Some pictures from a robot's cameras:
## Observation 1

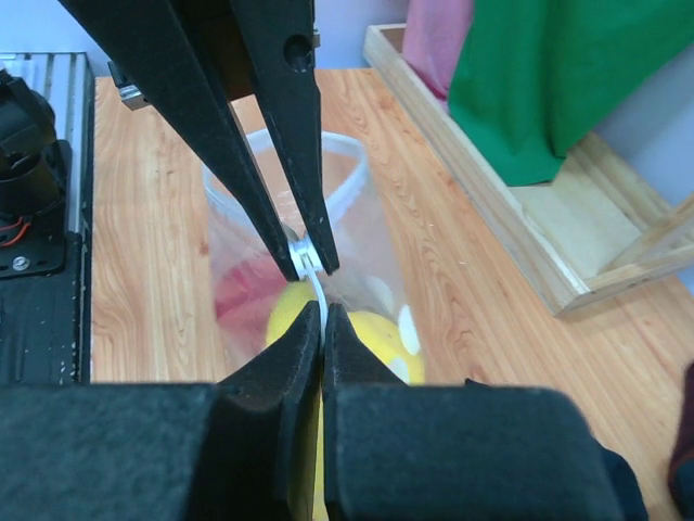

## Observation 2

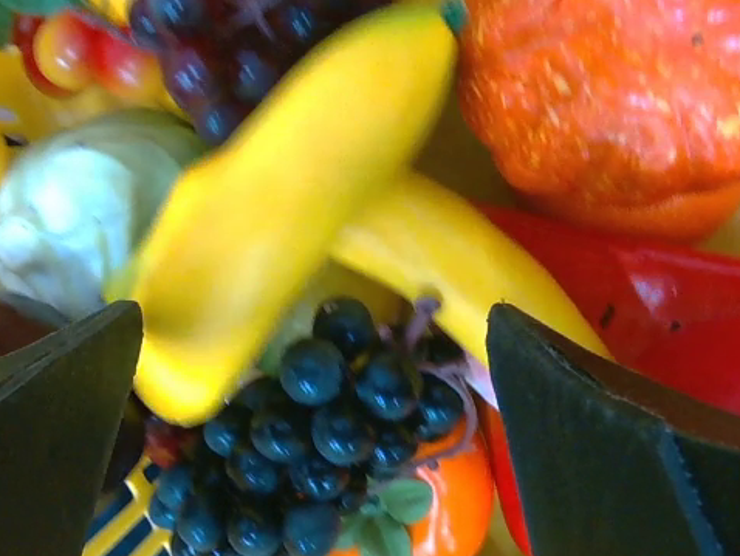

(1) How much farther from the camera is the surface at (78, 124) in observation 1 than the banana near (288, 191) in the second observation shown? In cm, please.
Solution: 41.8 cm
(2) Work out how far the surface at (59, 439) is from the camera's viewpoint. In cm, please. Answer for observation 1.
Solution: about 3.1 cm
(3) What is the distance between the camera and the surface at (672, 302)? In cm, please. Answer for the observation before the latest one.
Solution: about 53.3 cm
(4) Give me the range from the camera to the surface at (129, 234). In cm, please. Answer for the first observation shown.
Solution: about 46.9 cm
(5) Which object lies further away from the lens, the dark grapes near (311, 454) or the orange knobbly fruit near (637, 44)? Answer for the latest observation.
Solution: the dark grapes
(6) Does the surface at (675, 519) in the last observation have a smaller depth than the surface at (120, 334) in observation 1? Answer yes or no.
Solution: yes
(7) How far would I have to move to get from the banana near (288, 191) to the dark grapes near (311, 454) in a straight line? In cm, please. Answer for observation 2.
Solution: about 8.4 cm
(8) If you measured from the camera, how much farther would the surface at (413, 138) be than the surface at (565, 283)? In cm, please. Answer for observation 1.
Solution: about 18.4 cm
